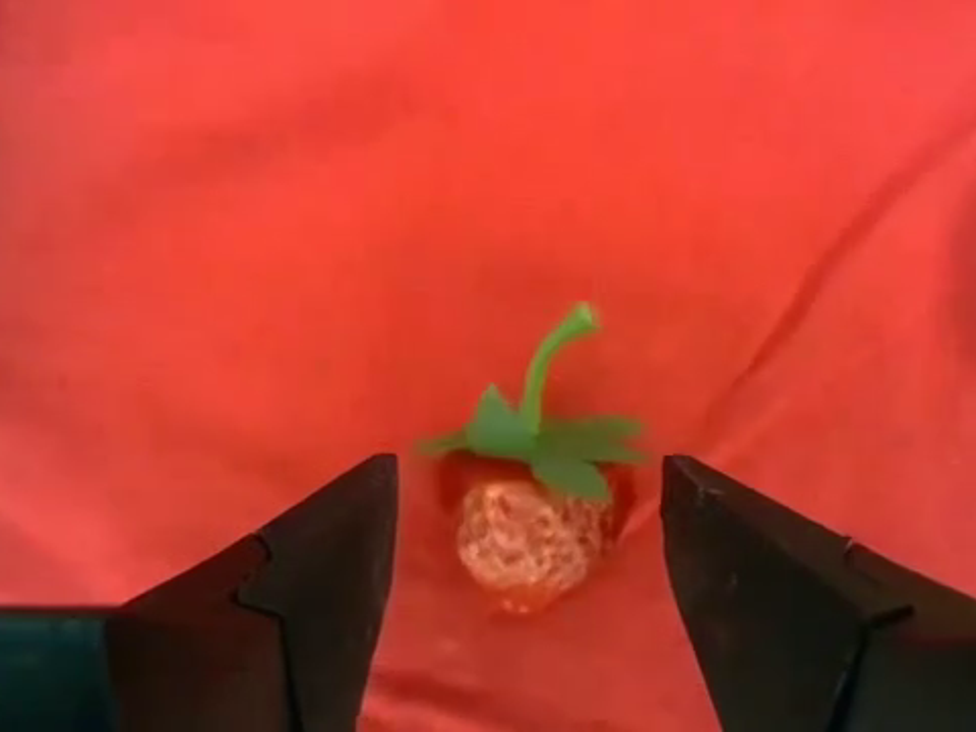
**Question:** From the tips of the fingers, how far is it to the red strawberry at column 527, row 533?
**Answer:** Around 0.008 m

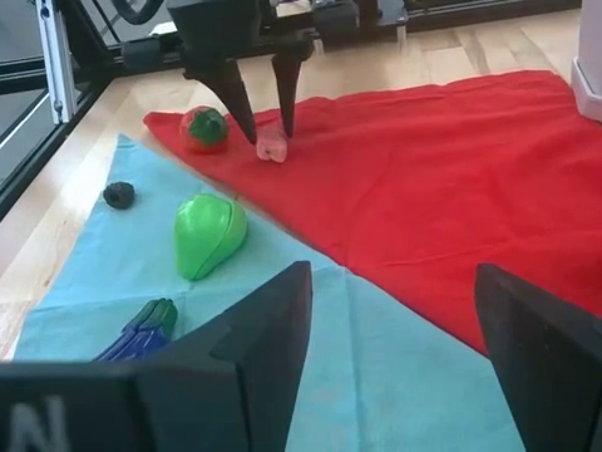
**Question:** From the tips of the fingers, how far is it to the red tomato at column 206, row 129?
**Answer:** Around 0.325 m

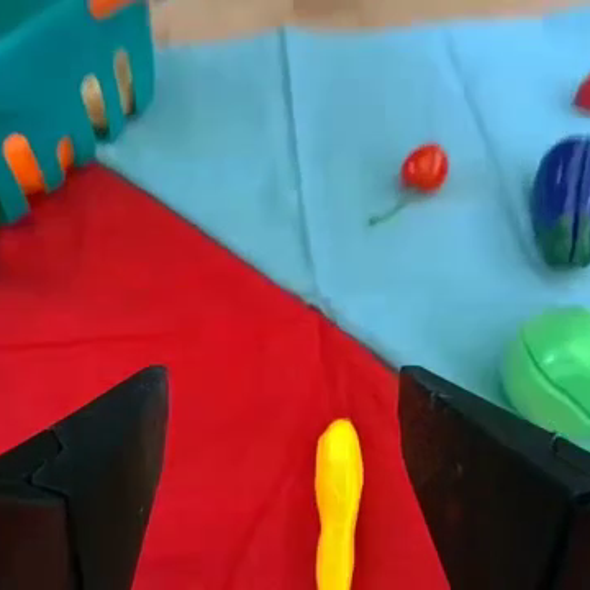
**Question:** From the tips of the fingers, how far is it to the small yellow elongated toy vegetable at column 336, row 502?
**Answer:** Around 0.104 m

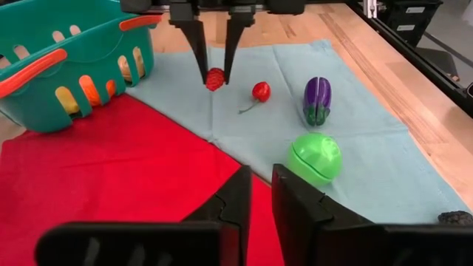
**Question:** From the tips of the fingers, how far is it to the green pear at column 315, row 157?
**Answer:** Around 0.111 m

